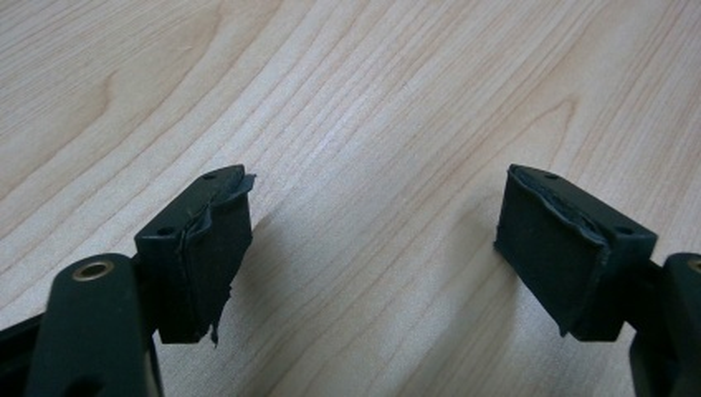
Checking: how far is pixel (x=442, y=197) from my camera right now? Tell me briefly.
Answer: Pixel (x=442, y=197) sits about 10.9 centimetres away.
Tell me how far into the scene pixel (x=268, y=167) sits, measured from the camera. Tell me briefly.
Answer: It's roughly 11.3 centimetres from the lens.
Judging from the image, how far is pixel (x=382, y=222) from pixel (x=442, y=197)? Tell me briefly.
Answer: I'd say 2.0 centimetres.
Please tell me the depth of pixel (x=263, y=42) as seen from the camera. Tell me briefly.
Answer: Close to 13.5 centimetres.
